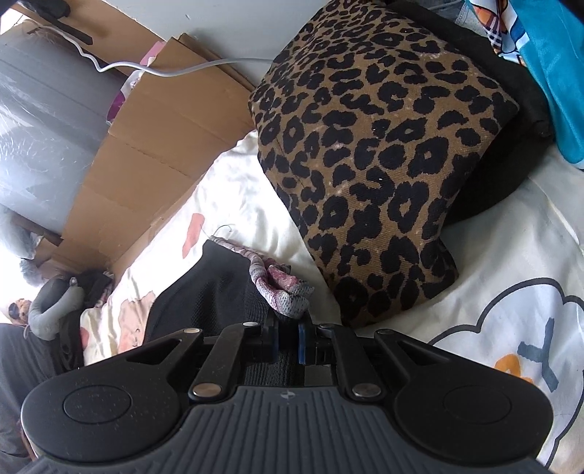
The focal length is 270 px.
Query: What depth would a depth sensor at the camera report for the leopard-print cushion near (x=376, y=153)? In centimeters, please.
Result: 15 centimeters
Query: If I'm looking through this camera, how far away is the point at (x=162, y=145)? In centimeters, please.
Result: 44 centimeters
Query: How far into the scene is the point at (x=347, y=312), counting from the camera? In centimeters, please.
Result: 20 centimeters
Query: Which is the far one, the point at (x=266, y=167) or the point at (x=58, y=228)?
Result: The point at (x=58, y=228)
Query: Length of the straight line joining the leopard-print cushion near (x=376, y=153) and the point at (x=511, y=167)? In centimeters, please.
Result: 10 centimeters
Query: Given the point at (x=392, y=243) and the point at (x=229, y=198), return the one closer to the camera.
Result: The point at (x=392, y=243)
